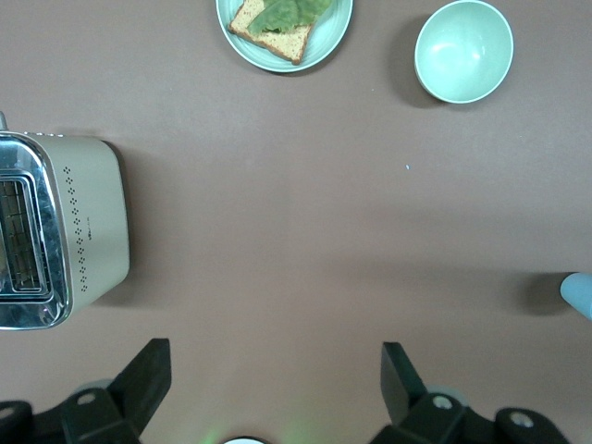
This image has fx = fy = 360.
The range from the camera to the cream toaster seen at (60, 230) is 438 millimetres.
The distance from the point at (572, 141) to the cream toaster seen at (60, 230) is 752 millimetres.
The camera sees the point at (280, 144) at a depth of 578 millimetres.
The point at (37, 111) and the point at (88, 421) differ in depth, and the closer of them is the point at (88, 421).
The distance between the lens and the point at (56, 21) is 551 millimetres.
The camera sees the point at (572, 141) at a depth of 564 millimetres.
The range from the camera to the point at (524, 80) is 548 millimetres.
